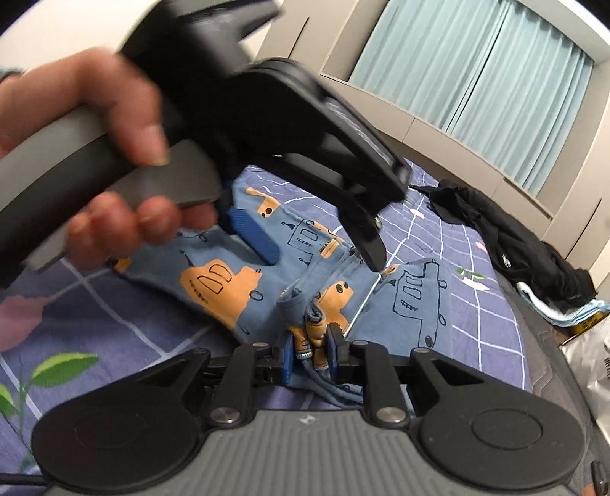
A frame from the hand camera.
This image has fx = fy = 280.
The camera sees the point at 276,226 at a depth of 25.6 centimetres.
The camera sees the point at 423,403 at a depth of 6.9 centimetres.
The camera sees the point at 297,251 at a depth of 23.9 centimetres.
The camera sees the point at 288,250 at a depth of 23.6 centimetres.
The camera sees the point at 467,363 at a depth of 23.3 centimetres.
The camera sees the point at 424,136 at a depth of 153.9 centimetres.
